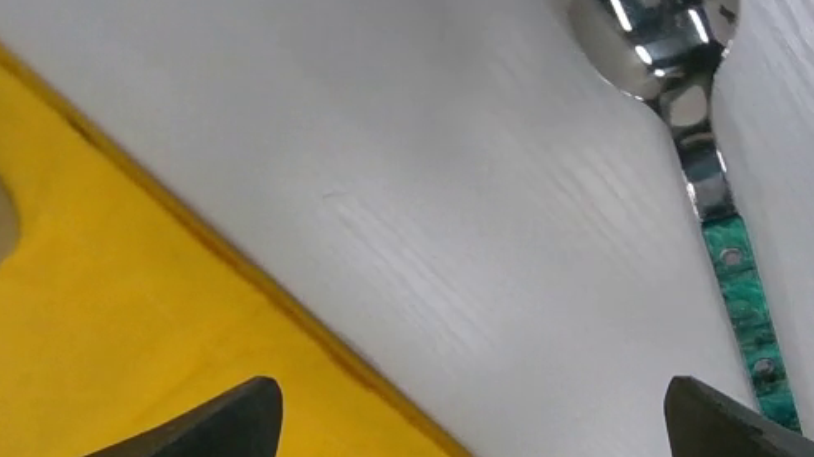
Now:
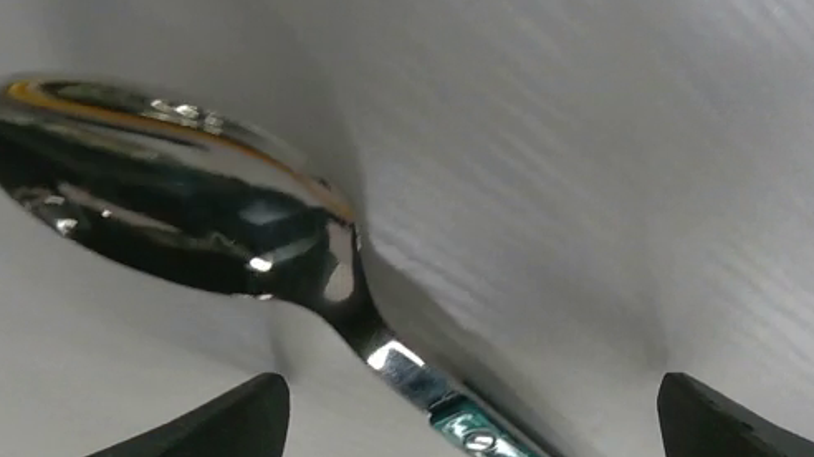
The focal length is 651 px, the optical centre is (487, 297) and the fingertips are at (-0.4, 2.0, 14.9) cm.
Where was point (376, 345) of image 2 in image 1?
[696, 160]
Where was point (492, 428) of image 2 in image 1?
[744, 248]
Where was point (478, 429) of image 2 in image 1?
[732, 247]
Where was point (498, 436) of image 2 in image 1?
[745, 257]
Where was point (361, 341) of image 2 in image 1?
[689, 149]
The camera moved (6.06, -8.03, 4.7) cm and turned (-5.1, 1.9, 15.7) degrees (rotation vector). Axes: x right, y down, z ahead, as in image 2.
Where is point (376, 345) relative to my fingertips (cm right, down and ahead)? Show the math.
In image 1: (696, 160)
Lens distortion: small
Without the rotation = (696, 160) rotated by (5.1, -1.9, -15.7) degrees = (624, 50)
Disparity in y = 50 − 345 = -295 px
Pixels from centre = 50 − 297 = -247 px
Depth = (focal length × move down − pixels from centre × move ahead) / disparity = (651 × (-8.03) − (-247) × 4.7) / (-295) = (-5227.53 − (-1160.9)) / (-295) = -4066.63 / (-295) = 13.8 cm
Right of the camera = (x − centre x) × depth / focal length = (376 − 487) × 13.8 / 651 = -2.4 cm
Down from the camera = (y − centre y) × depth / focal length = (345 − 297) × 13.8 / 651 = 1.0 cm
Offset = (right, down, depth) − fingertips = (-2.4, 1.0, 13.8) − (-0.4, 2.0, 14.9) = (-2.0, -1.0, -1.1) cm
Is that point where the fingertips would close? maybe
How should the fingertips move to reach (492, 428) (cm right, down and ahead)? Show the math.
In image 1: (744, 248)
Lens distortion: small
Without the rotation = (744, 248) rotated by (5.1, -1.9, -15.7) degrees = (693, 125)
Disparity in y = 125 − 428 = -303 px
Pixels from centre = 125 − 297 = -172 px
Depth = (focal length × move down − pixels from centre × move ahead) / disparity = (651 × (-8.03) − (-172) × 4.7) / (-303) = (-5227.53 − (-808.4)) / (-303) = -4419.13 / (-303) = 14.6 cm
Right of the camera = (x − centre x) × depth / focal length = (492 − 487) × 14.6 / 651 = 0.1 cm
Down from the camera = (y − centre y) × depth / focal length = (428 − 297) × 14.6 / 651 = 2.9 cm
Offset = (right, down, depth) − fingertips = (0.1, 2.9, 14.6) − (-0.4, 2.0, 14.9) = (0.5, 0.9, -0.3) cm
Is that point where the fingertips would close? yes
